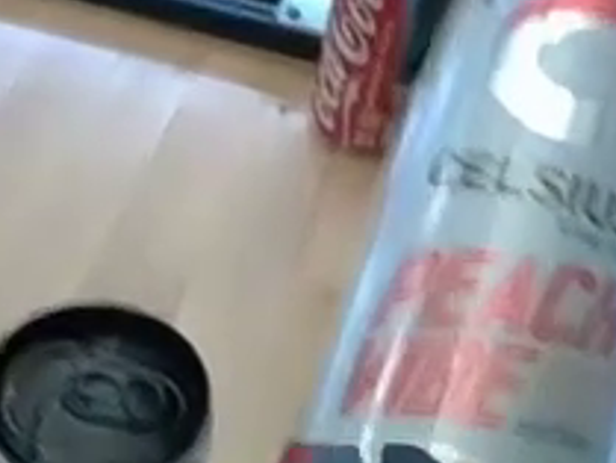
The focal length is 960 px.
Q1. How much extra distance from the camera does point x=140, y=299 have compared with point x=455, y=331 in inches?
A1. 12.1 inches.

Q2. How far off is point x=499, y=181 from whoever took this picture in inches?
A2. 6.4 inches.

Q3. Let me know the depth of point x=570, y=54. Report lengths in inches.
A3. 7.0 inches.

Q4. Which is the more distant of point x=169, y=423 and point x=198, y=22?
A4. Point x=198, y=22.

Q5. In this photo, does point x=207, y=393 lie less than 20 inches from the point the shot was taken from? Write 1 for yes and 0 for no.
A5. 1

